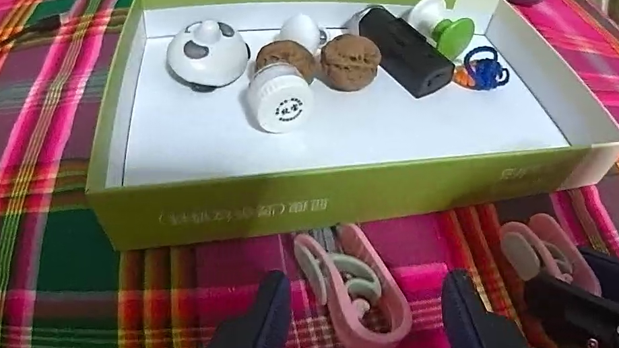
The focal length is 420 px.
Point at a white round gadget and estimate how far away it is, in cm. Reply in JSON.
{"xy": [277, 95], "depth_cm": 16.8}
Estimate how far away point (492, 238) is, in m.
0.174
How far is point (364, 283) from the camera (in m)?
0.142
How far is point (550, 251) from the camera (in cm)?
15.3
